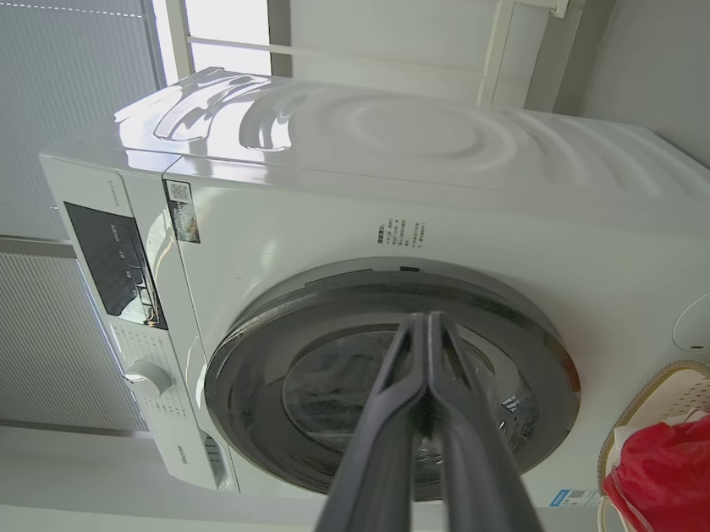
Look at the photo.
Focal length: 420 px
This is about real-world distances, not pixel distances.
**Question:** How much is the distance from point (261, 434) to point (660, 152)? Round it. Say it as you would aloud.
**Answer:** Seventy-five centimetres.

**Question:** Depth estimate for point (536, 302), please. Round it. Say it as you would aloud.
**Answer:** Forty-four centimetres.

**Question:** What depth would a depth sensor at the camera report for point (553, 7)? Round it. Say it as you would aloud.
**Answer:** One hundred eight centimetres.

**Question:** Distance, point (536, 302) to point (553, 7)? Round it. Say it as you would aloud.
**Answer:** One hundred four centimetres.

